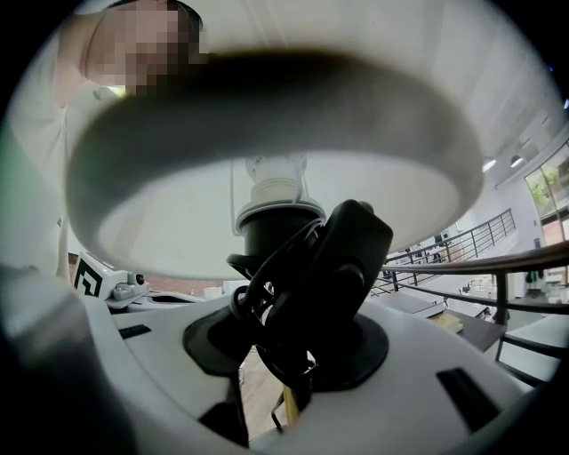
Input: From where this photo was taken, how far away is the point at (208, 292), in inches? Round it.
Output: 104 inches from the camera.
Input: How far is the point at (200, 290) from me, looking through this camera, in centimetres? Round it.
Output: The camera is 262 centimetres from the point at (200, 290).
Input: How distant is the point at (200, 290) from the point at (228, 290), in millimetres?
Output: Roughly 1058 millimetres.
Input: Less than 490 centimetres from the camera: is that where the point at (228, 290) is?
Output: Yes.
